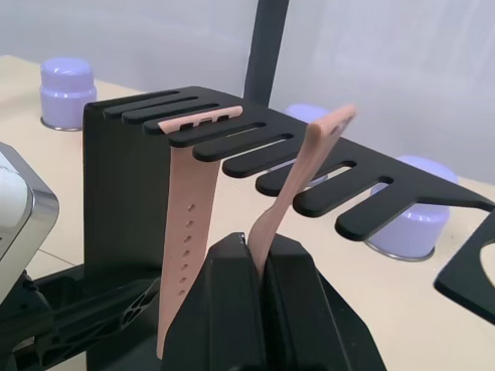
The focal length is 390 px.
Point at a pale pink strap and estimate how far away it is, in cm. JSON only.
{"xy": [325, 130], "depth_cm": 6.5}
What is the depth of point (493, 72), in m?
0.566
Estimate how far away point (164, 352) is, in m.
0.063
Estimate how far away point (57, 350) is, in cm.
14.2
